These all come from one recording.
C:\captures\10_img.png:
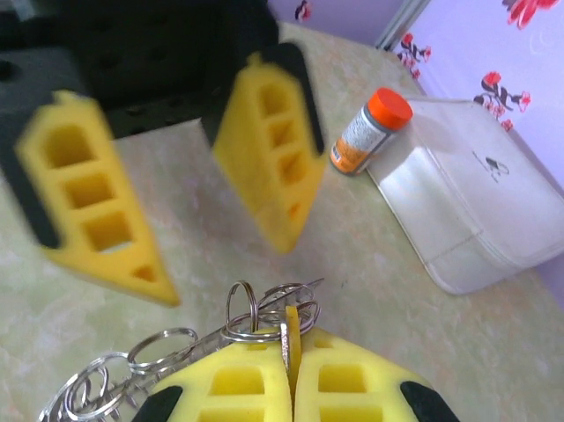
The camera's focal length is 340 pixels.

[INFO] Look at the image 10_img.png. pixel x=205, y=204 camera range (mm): 344
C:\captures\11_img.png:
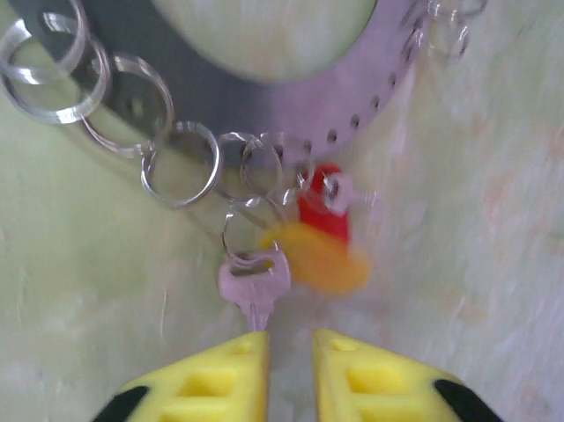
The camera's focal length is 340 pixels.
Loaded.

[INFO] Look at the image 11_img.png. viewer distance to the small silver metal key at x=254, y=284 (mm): 120
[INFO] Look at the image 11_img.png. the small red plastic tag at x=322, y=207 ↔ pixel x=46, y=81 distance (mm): 93
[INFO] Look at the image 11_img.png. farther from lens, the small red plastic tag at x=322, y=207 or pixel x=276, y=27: small red plastic tag at x=322, y=207
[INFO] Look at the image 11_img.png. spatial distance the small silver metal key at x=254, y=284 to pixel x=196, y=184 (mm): 41
